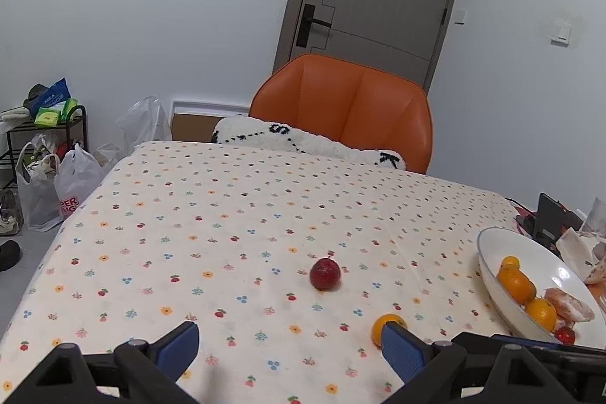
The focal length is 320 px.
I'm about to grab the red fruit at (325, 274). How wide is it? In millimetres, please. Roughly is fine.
roughly 26 mm
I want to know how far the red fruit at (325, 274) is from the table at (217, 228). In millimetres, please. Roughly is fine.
roughly 112 mm
